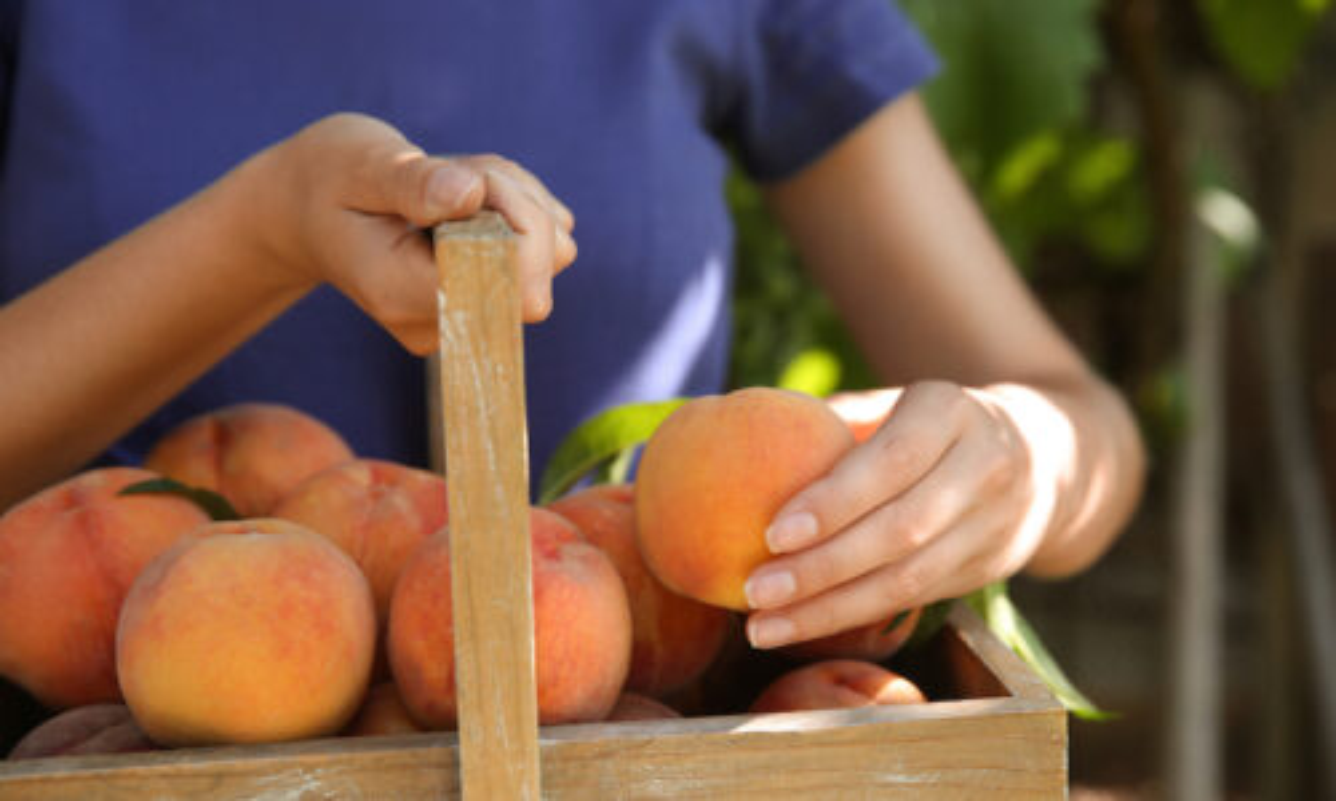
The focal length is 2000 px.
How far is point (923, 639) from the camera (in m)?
0.660
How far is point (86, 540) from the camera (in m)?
0.617
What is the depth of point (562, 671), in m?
0.575
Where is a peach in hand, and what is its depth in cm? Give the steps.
Position in the image: (728, 484)
Edge pixels: (655, 575), (800, 393)
Span in the image = √((800 - 655)² + (575 - 393)²) = 233 px
Actual span ≈ 7.2 cm
Distance from the camera = focal length · actual span / span in the image = 2000 · 7.2 / 233 = 61.8 cm
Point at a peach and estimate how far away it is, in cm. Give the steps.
Position in the image: (247, 636)
Edge pixels: (118, 668), (372, 607)
Span in the image = √((372 - 118)² + (668 - 607)²) = 261 px
Actual span ≈ 7.4 cm
Distance from the camera = focal length · actual span / span in the image = 2000 · 7.4 / 261 = 56.7 cm
